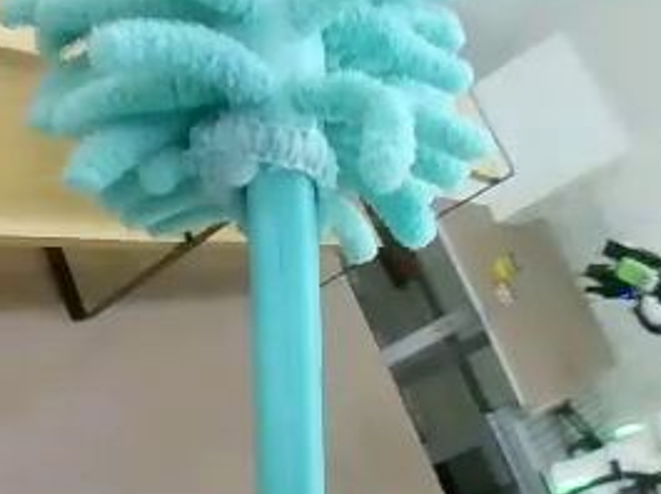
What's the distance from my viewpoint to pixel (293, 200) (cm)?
Around 13.3 cm
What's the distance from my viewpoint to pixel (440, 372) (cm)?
Around 399.8 cm
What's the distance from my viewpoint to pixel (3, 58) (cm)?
Around 44.1 cm
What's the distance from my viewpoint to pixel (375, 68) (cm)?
Around 14.5 cm
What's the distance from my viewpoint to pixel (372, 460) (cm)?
Around 121.9 cm
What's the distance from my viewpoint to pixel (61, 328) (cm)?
Around 85.1 cm
